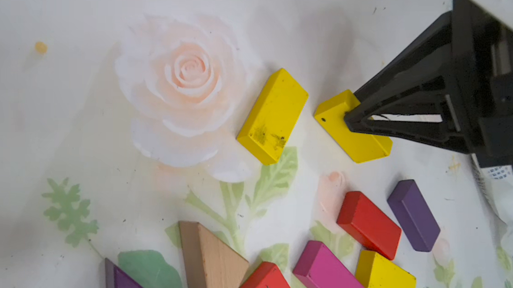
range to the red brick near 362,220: 25.2 cm
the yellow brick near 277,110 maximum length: 6.3 cm
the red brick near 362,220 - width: 3.3 cm
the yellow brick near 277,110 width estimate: 3.3 cm
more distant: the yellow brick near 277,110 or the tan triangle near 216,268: the yellow brick
